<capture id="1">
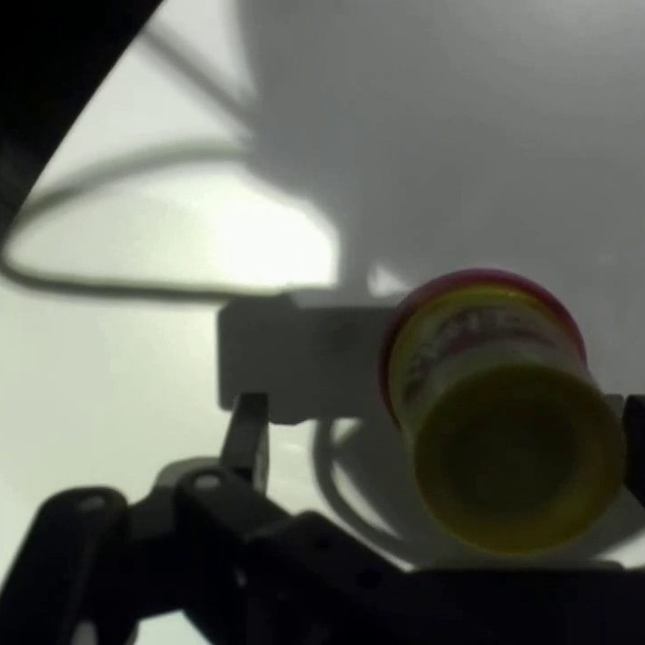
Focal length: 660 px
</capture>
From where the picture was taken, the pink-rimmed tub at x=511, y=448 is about 12 centimetres away.
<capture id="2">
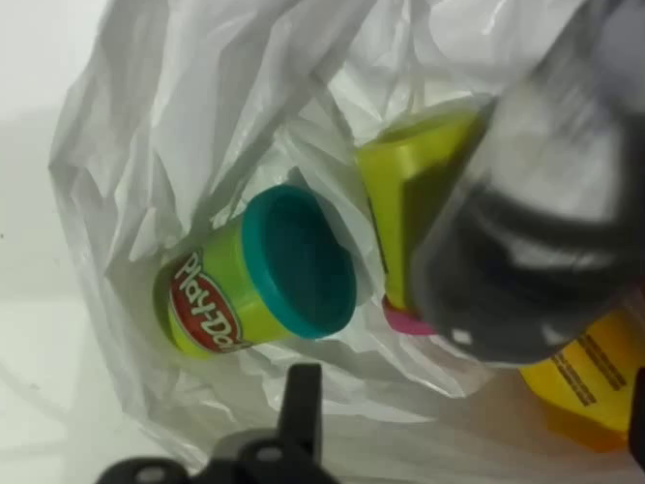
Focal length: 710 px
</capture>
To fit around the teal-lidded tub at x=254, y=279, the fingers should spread 4 centimetres.
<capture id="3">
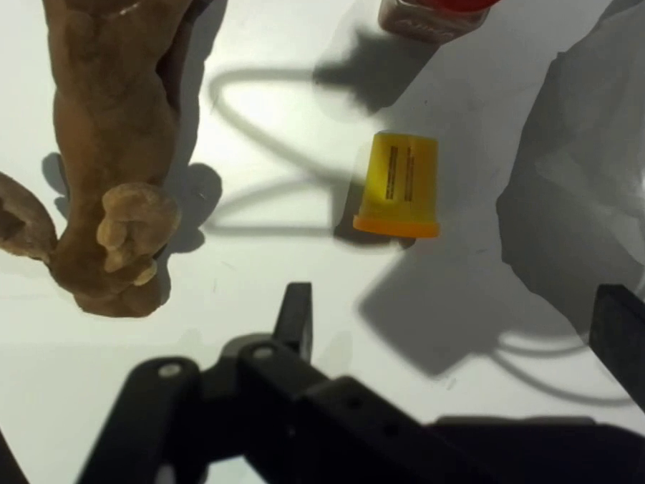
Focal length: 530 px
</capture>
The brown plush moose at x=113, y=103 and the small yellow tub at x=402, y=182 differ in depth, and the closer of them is the brown plush moose.
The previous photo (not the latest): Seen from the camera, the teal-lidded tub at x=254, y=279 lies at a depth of 21 centimetres.
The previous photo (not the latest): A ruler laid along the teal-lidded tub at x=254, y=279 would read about 6 centimetres.
